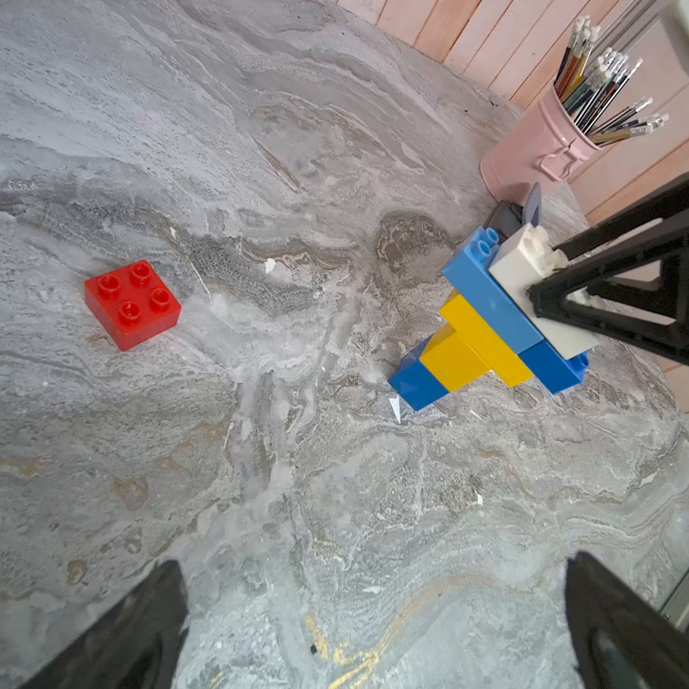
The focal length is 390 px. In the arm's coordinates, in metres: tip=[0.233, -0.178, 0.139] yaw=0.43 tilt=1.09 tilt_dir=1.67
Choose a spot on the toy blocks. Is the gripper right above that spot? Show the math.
Toy blocks: at (491, 322)
Spot straight below the gripper: (239, 583)
Gap right in the picture ≈ 0.087 m
Gap up in the picture ≈ 0.114 m
Picture right, in the arm's axes = (cos(yaw), sin(yaw)) = (cos(0.43), sin(0.43)) = (0.909, 0.417)
Picture up, in the arm's axes = (-sin(yaw), cos(yaw)) = (-0.417, 0.909)
Move = gap right × picture right + gap up × picture up = 0.087 × (0.909, 0.417) + 0.114 × (-0.417, 0.909) = (0.032, 0.140) m
Goal = tip + move = (0.233, -0.178) + (0.032, 0.140) = (0.265, -0.038) m
Length of the move = √(0.032² + 0.140²) = 0.144 m
Lined up (within 0.02 m)? 0.144 ≥ 0.02, so no
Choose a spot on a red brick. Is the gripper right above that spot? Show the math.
Red brick: at (132, 302)
Spot straight below the gripper: (239, 583)
Gap right in the picture ≈ -0.078 m
Gap up in the picture ≈ 0.112 m
Picture right, in the arm's axes = (cos(yaw), sin(yaw)) = (cos(0.43), sin(0.43)) = (0.909, 0.417)
Picture up, in the arm's axes = (-sin(yaw), cos(yaw)) = (-0.417, 0.909)
Move = gap right × picture right + gap up × picture up = -0.078 × (0.909, 0.417) + 0.112 × (-0.417, 0.909) = (-0.118, 0.069) m
Goal = tip + move = (0.233, -0.178) + (-0.118, 0.069) = (0.115, -0.109) m
Length of the move = √((-0.118)² + 0.069²) = 0.137 m
Lined up (within 0.02 m)? 0.137 ≥ 0.02, so no
